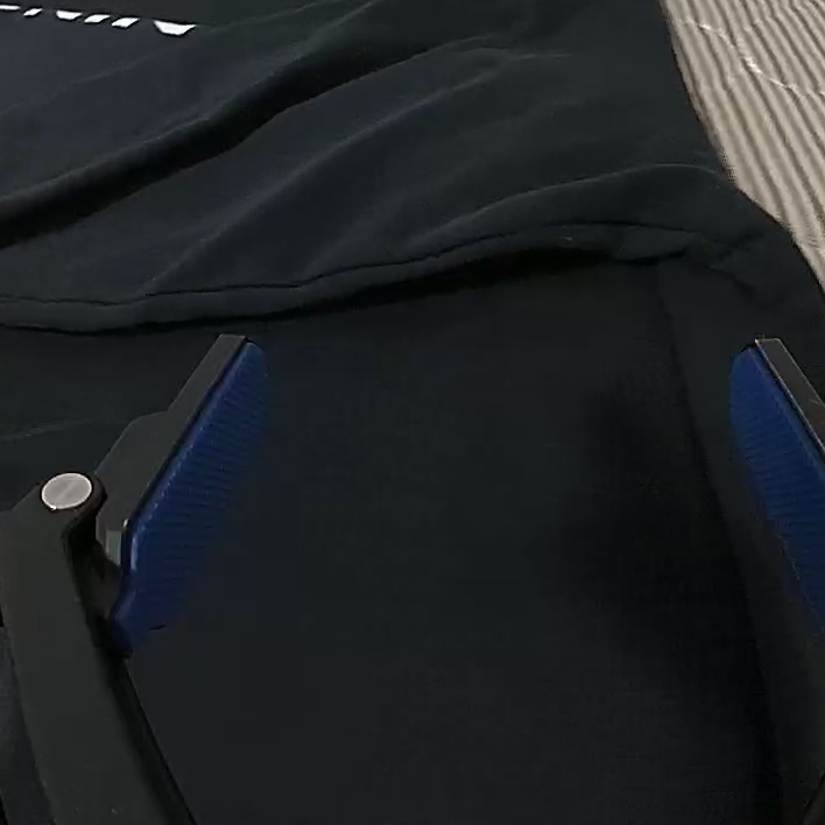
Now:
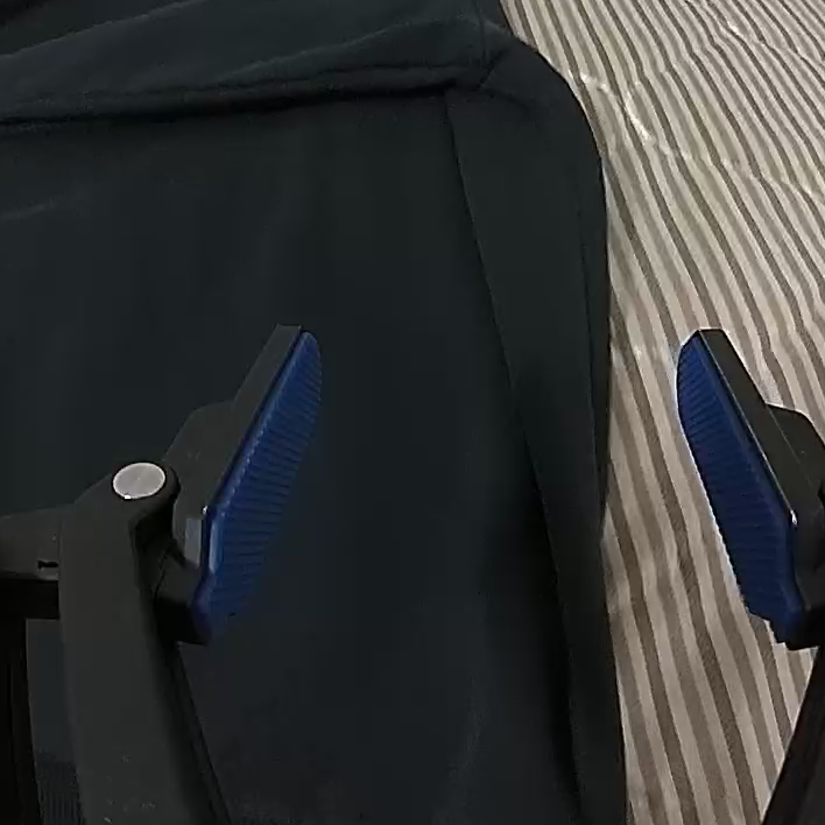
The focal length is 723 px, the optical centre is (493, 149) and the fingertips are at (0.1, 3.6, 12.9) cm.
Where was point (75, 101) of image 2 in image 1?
[209, 296]
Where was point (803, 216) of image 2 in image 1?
out of view
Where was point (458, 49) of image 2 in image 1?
[699, 214]
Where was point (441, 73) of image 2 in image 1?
[670, 241]
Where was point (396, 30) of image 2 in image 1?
[608, 182]
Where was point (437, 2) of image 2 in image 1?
[650, 143]
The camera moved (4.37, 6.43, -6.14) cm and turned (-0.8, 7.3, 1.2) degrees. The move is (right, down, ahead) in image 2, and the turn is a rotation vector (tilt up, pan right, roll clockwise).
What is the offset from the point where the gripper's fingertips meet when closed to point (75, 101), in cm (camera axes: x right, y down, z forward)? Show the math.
In image 1: (209, 296)
Lens distortion: too large to triangulate
Depth by eye ≈ 28.7 cm
Right of the camera ≈ -18.9 cm
Down from the camera ≈ -2.2 cm
From the fingertips = (right, down, depth) - fingertips = (-18.9, -2.2, 28.7) - (0.1, 3.6, 12.9) = (-19.0, -5.8, 15.8) cm
Is that point where the fingertips would close? no
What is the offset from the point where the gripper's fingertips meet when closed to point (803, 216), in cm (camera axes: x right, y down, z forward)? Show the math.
In image 1: out of view, so can't triangulate
Depth by eye ≈ 28.5 cm
Right of the camera ≈ 13.1 cm
Down from the camera ≈ 2.8 cm
From the fingertips = (right, down, depth) - fingertips = (13.1, 2.8, 28.5) - (0.1, 3.6, 12.9) = (13.0, -0.8, 15.6) cm
Is that point where the fingertips would close? no
